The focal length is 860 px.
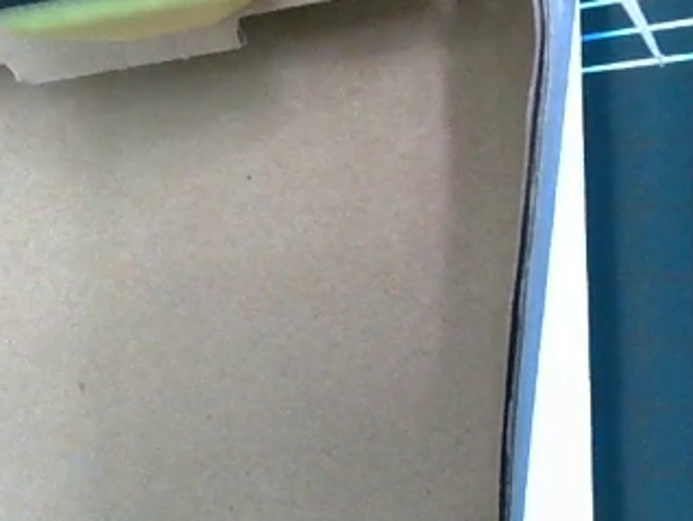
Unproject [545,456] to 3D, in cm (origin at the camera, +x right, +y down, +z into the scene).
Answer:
(10.5, 10.3, 43.8)

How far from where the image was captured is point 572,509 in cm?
45.7

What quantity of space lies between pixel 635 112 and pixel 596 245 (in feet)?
0.258

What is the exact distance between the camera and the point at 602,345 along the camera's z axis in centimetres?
48.2

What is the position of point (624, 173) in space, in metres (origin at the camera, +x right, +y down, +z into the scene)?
(0.158, -0.050, 0.471)

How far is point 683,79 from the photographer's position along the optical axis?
44.5 centimetres

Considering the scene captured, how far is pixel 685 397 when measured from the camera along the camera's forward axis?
45.5 centimetres

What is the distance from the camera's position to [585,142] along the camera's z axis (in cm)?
48.3

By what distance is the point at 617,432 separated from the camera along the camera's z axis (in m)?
0.481

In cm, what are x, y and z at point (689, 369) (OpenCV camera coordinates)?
(19.1, 6.1, 45.2)

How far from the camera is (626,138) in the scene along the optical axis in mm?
469

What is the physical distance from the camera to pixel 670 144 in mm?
452

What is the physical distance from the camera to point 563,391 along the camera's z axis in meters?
0.450
